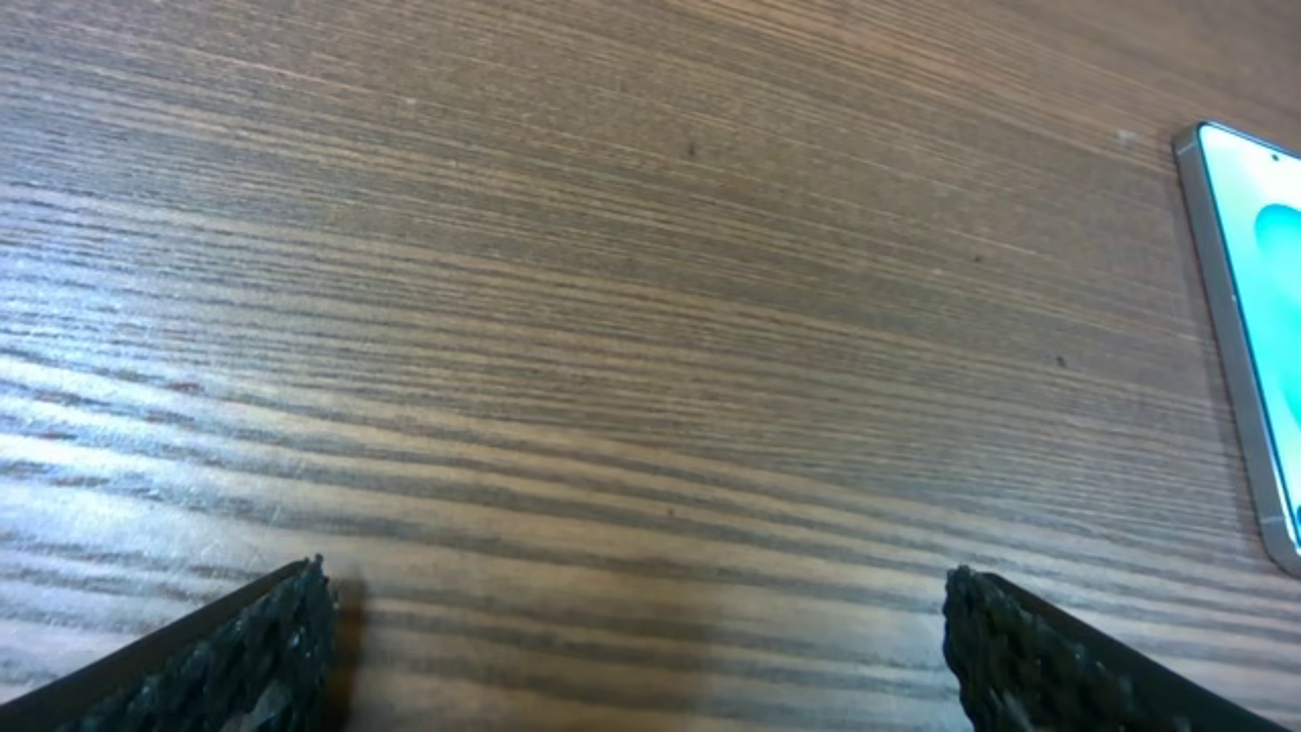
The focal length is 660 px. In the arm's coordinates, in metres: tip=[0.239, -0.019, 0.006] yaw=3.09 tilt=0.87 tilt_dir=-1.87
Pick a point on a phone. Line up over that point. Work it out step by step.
Phone: pixel (1241, 173)
Spot straight below the gripper: (608, 606)
Gap right in the picture ≈ 0.206 m
Gap up in the picture ≈ 0.136 m
Picture right, in the arm's axes = (cos(yaw), sin(yaw)) = (cos(3.09), sin(3.09)) = (-0.999, 0.052)
Picture up, in the arm's axes = (-sin(yaw), cos(yaw)) = (-0.052, -0.999)
Move = gap right * picture right + gap up * picture up = 0.206 * (-0.999, 0.052) + 0.136 * (-0.052, -0.999) = (-0.213, -0.125) m
New position = tip + move = (0.239, -0.019) + (-0.213, -0.125) = (0.026, -0.144) m
Length of the move = sqrt((-0.213)^2 + (-0.125)^2) = 0.247 m
Lined up before the move (within 0.02 m)? 0.247 >= 0.02, so no
